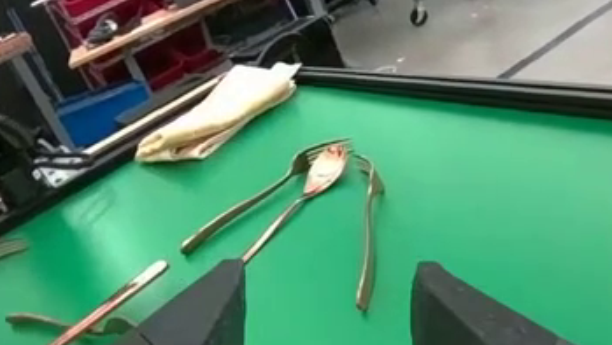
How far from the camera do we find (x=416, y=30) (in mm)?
3961

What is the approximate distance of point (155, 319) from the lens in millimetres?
76

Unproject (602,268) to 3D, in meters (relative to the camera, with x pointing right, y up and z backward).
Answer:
(0.152, -0.050, -0.298)

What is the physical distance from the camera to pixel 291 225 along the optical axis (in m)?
0.448

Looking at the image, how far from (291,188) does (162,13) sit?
2.977 meters

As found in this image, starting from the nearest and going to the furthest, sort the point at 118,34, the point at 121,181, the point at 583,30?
the point at 121,181
the point at 583,30
the point at 118,34

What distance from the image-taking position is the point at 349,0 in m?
4.985

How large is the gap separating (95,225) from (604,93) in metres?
0.490

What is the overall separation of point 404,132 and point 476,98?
70mm

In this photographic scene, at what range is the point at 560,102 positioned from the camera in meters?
0.453

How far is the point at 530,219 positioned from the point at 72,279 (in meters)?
0.386

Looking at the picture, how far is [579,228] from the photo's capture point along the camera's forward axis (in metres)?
0.330

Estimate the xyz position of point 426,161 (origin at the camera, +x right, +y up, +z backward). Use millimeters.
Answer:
(96, 8, -460)

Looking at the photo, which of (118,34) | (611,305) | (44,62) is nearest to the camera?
(611,305)

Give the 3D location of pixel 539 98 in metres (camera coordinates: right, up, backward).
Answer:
(0.187, 0.059, -0.469)

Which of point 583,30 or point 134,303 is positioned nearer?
point 134,303

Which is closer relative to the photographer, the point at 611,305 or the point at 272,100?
the point at 611,305

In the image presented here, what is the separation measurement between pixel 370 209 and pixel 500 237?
9.8 cm

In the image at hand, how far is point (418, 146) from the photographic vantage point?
1.607ft

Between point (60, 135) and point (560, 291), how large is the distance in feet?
9.992

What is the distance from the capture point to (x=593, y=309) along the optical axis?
27.7cm

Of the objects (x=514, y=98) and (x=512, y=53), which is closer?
(x=514, y=98)

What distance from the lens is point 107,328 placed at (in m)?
0.401
